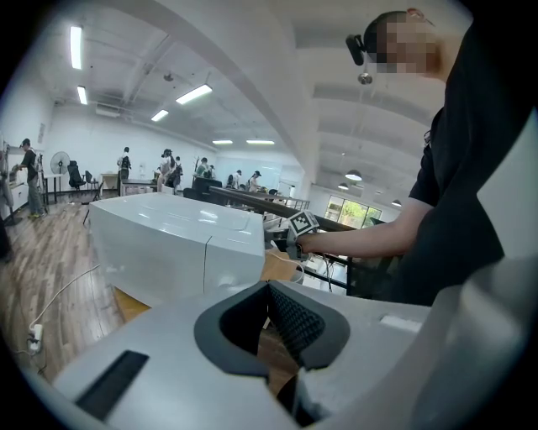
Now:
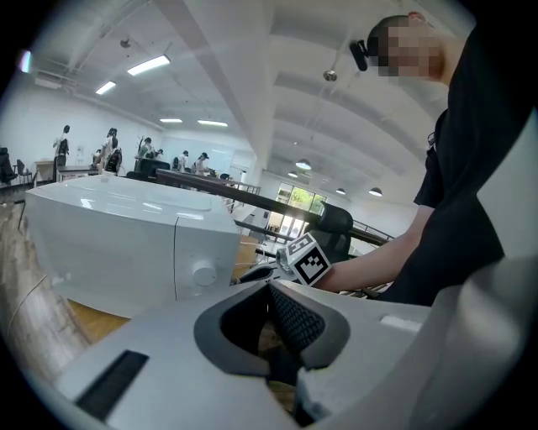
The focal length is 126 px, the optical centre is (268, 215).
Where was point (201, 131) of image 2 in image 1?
[251, 150]
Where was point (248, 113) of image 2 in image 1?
[291, 130]
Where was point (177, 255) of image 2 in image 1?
[207, 269]
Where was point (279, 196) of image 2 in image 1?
[329, 211]
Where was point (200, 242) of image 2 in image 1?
[227, 260]
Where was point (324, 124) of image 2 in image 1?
[370, 131]
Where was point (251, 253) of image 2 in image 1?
[291, 270]
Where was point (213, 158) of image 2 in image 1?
[264, 175]
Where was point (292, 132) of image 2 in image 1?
[338, 143]
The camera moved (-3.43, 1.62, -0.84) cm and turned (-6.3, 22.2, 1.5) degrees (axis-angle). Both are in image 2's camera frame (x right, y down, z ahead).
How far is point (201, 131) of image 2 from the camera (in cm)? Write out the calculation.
In image 1: (251, 150)
Lens distortion: too large to triangulate
Depth ≈ 420.7 cm
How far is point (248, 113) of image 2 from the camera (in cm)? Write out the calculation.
In image 1: (291, 130)
Lens distortion: too large to triangulate
Depth ≈ 200.7 cm
